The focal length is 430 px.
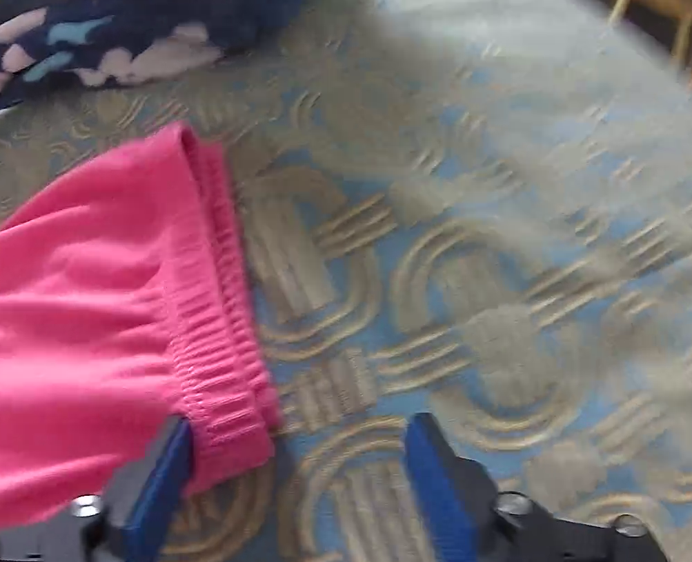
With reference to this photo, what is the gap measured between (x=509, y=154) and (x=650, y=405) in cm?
14.2

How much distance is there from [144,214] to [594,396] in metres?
0.198

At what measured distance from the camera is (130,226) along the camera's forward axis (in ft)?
0.534

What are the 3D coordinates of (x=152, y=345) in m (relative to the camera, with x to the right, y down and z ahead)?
(-0.063, 0.021, 0.129)

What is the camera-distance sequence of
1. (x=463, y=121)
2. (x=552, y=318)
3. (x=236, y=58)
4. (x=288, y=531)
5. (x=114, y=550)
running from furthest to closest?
(x=236, y=58) > (x=463, y=121) > (x=552, y=318) > (x=288, y=531) > (x=114, y=550)

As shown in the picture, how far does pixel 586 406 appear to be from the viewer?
139 mm

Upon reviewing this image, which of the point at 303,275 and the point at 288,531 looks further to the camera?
the point at 303,275

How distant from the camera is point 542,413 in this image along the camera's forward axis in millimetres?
139

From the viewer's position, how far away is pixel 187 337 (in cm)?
12.8

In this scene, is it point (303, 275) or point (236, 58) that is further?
point (236, 58)

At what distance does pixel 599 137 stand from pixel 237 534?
0.281 meters

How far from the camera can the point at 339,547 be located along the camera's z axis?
117 mm

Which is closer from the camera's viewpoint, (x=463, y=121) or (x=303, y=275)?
(x=303, y=275)

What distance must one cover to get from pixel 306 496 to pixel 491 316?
0.096m

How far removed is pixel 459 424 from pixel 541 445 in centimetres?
3.3

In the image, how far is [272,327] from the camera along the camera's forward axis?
159mm

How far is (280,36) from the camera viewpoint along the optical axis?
28.4 cm

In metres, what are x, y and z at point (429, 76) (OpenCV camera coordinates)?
(0.056, -0.131, 0.248)

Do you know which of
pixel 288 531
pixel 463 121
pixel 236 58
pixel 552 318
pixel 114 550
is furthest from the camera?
pixel 236 58

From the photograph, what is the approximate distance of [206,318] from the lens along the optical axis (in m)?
0.132

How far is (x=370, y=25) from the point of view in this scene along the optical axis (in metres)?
0.290

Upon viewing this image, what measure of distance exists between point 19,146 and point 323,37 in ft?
0.792

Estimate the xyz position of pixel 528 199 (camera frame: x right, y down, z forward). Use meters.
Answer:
(0.090, -0.040, 0.193)
